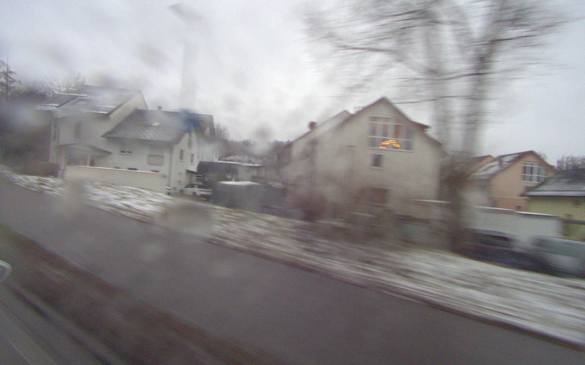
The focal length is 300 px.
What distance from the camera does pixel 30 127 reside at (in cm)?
4532

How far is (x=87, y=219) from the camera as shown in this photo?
7251 mm

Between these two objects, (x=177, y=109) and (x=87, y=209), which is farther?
(x=87, y=209)

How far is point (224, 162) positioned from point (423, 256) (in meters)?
52.6

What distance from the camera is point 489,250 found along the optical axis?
9.74m

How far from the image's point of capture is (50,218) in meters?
6.84

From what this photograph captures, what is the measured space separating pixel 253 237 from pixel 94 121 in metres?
34.1

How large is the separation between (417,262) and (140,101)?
42.4 meters

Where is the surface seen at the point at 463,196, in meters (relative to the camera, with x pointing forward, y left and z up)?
(9.04, -5.10, -0.15)

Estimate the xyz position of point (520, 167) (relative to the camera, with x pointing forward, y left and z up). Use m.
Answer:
(42.98, -32.36, 3.27)

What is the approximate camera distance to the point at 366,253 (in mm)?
6356

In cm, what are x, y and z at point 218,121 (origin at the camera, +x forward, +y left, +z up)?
(756, 191, 167)

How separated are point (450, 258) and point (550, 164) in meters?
49.3

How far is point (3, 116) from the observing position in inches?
1730

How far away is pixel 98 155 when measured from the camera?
108ft

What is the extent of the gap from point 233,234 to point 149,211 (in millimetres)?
3931

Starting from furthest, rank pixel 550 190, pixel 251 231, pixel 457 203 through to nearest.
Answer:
pixel 550 190 → pixel 457 203 → pixel 251 231

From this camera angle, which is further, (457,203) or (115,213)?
(457,203)

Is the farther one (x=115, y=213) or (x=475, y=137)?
(x=475, y=137)

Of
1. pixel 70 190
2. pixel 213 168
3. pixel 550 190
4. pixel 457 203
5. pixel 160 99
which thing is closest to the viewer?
pixel 160 99

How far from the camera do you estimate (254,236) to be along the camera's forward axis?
7469 mm

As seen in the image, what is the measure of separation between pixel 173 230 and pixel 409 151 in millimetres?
24006

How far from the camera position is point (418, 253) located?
22.5 ft
